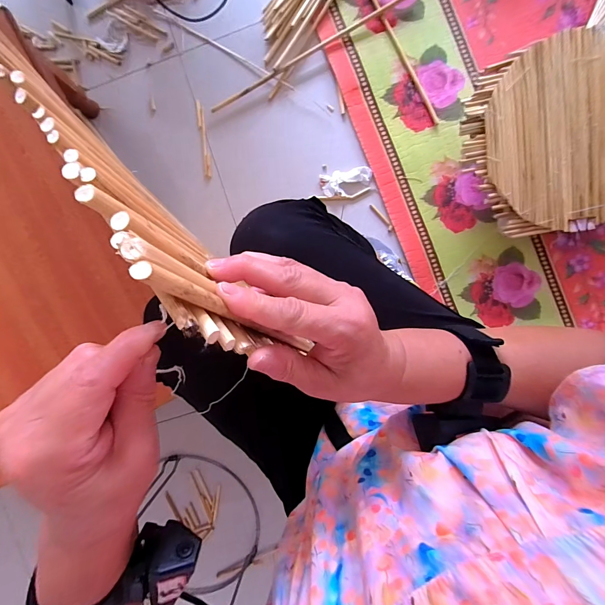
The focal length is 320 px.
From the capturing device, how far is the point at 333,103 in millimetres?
725

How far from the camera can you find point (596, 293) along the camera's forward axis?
2.353ft

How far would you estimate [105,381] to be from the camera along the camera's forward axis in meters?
0.151

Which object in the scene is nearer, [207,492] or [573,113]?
[573,113]

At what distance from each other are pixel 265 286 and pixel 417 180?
65.0 cm

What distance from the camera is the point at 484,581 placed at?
16.3 centimetres

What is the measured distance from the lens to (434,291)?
0.727 metres

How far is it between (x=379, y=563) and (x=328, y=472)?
0.112 meters

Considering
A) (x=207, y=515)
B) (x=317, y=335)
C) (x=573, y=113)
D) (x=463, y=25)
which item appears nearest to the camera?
(x=317, y=335)

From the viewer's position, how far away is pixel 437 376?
0.240 meters

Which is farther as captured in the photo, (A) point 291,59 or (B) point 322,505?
(A) point 291,59

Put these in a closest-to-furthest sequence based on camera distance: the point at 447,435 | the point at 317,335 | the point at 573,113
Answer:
the point at 317,335 < the point at 447,435 < the point at 573,113

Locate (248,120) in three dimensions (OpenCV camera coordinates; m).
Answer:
(-0.122, -0.415, 0.737)

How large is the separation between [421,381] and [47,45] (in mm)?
1086

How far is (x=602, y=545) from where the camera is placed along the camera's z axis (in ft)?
0.518

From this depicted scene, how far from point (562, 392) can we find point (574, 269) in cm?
62.7

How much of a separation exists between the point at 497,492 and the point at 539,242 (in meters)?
0.683

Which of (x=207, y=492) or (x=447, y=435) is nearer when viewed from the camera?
(x=447, y=435)

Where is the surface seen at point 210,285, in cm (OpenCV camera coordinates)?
(-4.8, -0.9, 16.9)

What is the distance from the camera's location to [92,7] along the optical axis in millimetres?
745

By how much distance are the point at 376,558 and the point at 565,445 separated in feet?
0.463

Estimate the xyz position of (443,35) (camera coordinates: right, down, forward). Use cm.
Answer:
(30.2, -57.2, 69.2)

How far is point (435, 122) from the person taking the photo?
699 millimetres
